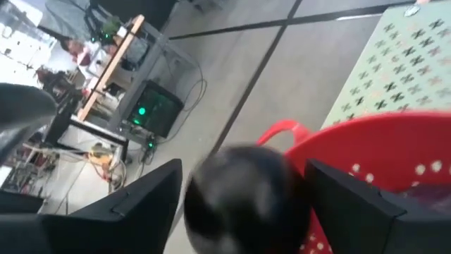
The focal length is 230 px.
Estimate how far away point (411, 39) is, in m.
0.18
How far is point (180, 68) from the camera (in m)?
3.40
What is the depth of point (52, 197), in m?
3.73
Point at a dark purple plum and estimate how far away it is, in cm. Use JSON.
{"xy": [244, 204], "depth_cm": 8.1}
